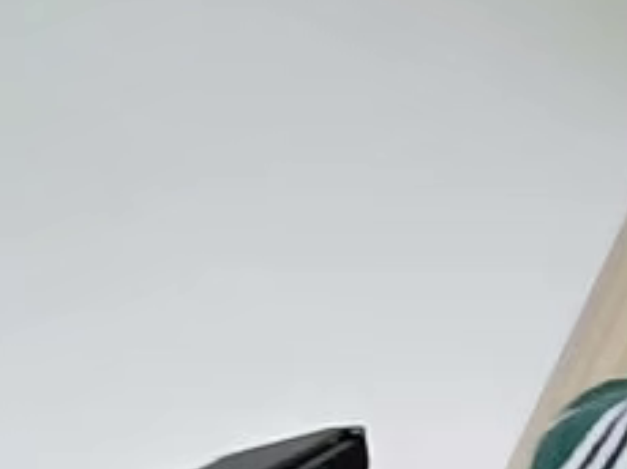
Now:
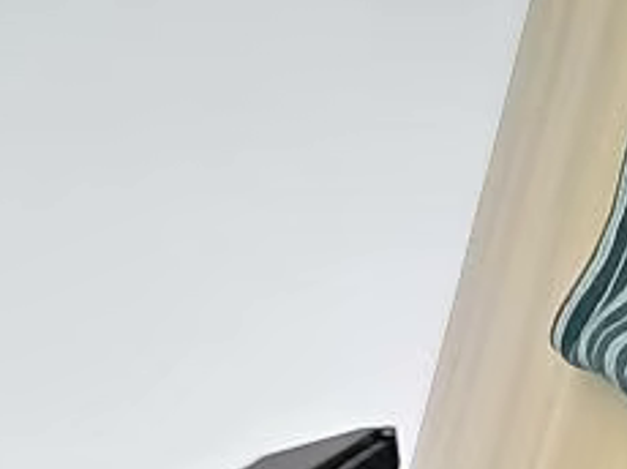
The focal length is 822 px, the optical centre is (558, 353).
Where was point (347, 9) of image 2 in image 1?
[440, 342]
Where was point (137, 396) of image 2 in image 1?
out of view
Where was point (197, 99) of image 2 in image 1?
[306, 389]
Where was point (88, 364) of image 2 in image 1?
out of view
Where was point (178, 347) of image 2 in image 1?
out of view
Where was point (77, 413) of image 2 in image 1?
out of view
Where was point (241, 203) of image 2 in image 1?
out of view
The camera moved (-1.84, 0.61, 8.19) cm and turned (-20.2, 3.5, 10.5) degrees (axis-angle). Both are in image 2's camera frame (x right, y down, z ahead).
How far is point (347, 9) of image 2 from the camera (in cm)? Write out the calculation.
Match in image 1: (440, 342)
Lens distortion: small
With the camera's turn undone = (440, 342) rotated by (20.2, -3.5, -10.5) degrees = (350, 67)
Disparity in y = 67 - 9 = 58 px
Pixels from centre = 67 - 353 = -286 px
Depth = (focal length × move down - pixels from centre × move ahead) / disparity = (822 × 0.61 - (-286) × 8.19) / 58 = (501.42 - (-2342.34)) / 58 = 2843.76 / 58 = 49.0 cm
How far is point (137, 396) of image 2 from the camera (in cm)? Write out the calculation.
Match in image 1: out of view, so can't triangulate
Depth ≈ 52.1 cm
